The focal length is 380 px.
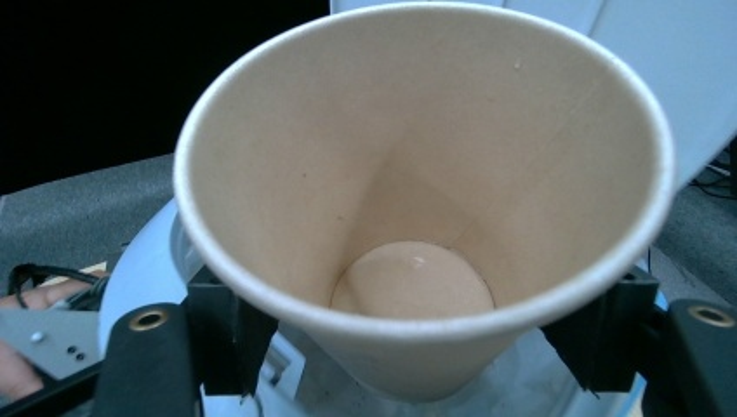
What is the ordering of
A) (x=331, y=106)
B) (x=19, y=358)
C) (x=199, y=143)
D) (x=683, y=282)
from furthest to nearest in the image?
1. (x=683, y=282)
2. (x=19, y=358)
3. (x=331, y=106)
4. (x=199, y=143)

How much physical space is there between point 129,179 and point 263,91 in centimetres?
164.4

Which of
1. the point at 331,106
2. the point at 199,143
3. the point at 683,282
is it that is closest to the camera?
the point at 199,143

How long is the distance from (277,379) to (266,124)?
89 millimetres

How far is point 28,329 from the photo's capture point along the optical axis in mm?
240

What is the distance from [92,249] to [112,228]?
0.092 meters

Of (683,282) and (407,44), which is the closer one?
(407,44)

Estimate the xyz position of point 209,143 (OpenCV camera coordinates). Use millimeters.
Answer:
(-24, -10, 57)

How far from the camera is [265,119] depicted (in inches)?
2.65

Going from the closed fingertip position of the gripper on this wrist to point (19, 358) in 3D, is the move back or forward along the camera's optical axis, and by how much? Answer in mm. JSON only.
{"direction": "forward", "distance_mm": 129}

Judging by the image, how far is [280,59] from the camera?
6.5 cm

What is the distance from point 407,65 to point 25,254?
1.583 m

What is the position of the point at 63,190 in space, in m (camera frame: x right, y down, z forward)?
(-1.134, -0.067, 1.396)

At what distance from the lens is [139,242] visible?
157mm

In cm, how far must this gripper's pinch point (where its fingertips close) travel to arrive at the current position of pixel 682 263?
154.5

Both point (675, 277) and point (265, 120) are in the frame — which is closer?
point (265, 120)

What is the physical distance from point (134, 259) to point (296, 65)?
12.4 centimetres

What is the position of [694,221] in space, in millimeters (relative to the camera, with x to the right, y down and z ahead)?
(1188, 49, 1364)

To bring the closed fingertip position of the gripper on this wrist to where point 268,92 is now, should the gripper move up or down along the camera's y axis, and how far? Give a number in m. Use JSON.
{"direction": "up", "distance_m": 0.027}

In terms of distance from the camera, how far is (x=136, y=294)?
139 mm

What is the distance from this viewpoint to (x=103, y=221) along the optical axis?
4.259ft

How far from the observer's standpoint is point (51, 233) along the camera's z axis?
1256 mm

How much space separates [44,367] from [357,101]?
294 millimetres

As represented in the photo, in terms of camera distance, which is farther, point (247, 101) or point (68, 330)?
point (68, 330)

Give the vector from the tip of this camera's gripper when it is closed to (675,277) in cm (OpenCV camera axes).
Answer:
(98.6, 21.7, 110.0)

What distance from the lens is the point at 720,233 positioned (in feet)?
4.353

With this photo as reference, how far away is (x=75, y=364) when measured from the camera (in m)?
0.255
